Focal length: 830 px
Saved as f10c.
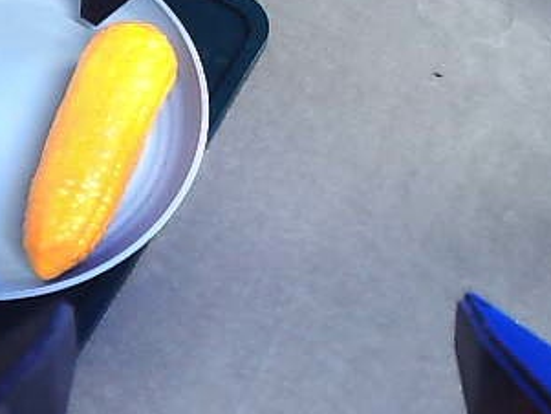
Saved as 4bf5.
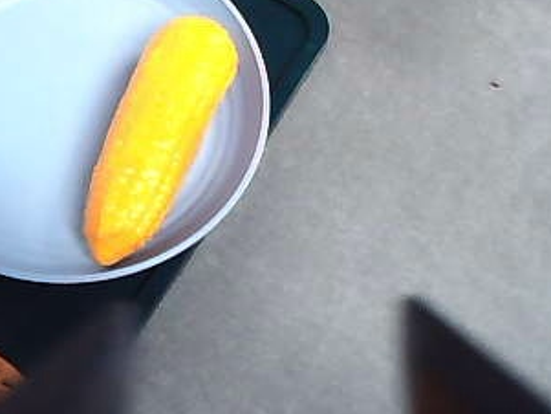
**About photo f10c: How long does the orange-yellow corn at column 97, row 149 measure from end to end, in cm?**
14.4 cm

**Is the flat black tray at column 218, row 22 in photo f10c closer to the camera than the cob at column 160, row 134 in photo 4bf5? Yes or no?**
no

